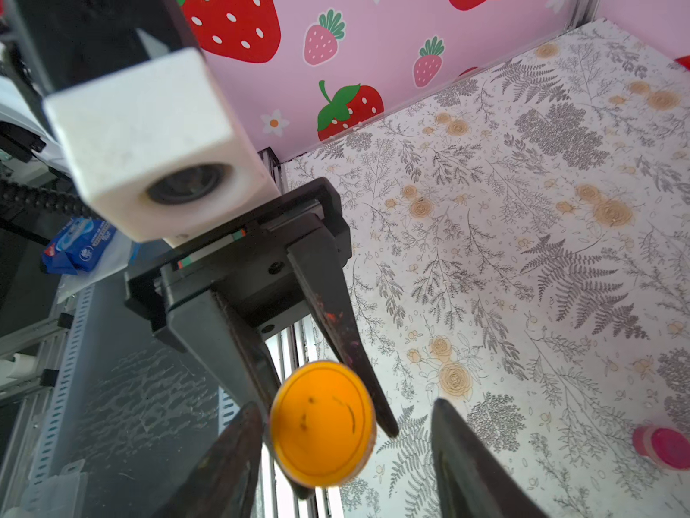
Pixel x=363, y=232 sits 0.521 m from the camera.
Pixel x=601, y=318 sits 0.361 m from the camera.
Pixel x=672, y=149 sits 0.420 m from the camera.
Pixel x=487, y=442 sits 0.343 m from the camera.
Pixel x=437, y=95 sits 0.613 m from the camera.
Pixel x=83, y=292 sits 0.672 m from the camera.
As far as I can tell, pixel x=258, y=494 is 0.081 m from the camera.
